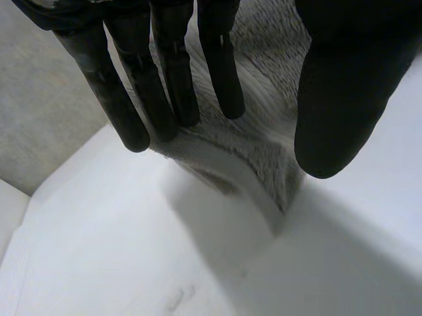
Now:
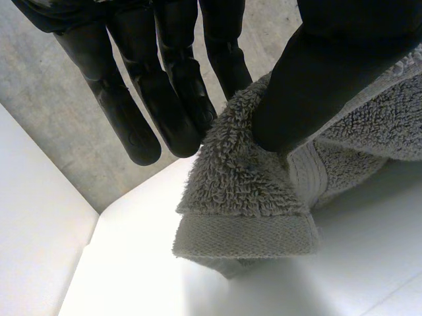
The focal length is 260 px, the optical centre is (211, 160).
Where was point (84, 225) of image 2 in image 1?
[13, 210]
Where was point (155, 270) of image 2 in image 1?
[69, 238]
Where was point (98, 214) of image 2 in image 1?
[29, 196]
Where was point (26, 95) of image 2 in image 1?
out of view
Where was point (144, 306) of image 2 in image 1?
[58, 270]
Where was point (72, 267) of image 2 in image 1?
[1, 252]
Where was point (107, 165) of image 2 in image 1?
[26, 146]
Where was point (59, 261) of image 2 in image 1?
out of view
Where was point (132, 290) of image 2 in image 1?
[51, 259]
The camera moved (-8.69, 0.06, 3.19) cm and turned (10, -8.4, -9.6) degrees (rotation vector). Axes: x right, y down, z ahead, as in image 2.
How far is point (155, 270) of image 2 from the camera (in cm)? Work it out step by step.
In image 1: (69, 238)
Lens distortion: small
With the camera's turn undone = (69, 238) rotated by (-10, 8.4, 9.6) degrees = (94, 261)
Shift in x = 94 − 155 = -61 px
Pixels from centre = 94 − 211 = -117 px
Depth = (focal length × move right − pixels from centre × move ahead) / shift = (260 × (-8.69) − (-117) × 3.19) / (-61) = (-2259.4 − (-373.23)) / (-61) = -1886.17 / (-61) = 30.9 cm
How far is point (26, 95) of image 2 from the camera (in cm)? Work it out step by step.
In image 1: out of view, so can't triangulate
Depth by eye ≈ 55.2 cm
